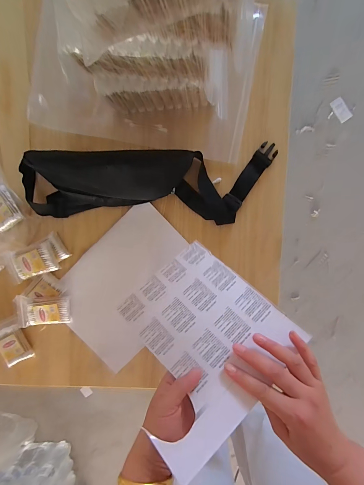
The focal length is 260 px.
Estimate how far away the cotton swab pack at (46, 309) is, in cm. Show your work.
Edges: (16, 311), (69, 306)
Physical size ≈ 10.6 cm
Apparent size = sqrt((69 - 16)^2 + (311 - 306)^2) = 53 px
Distance from the camera = focal length * physical size / apparent size = 260 * 10.6 / 53 = 52.0 cm
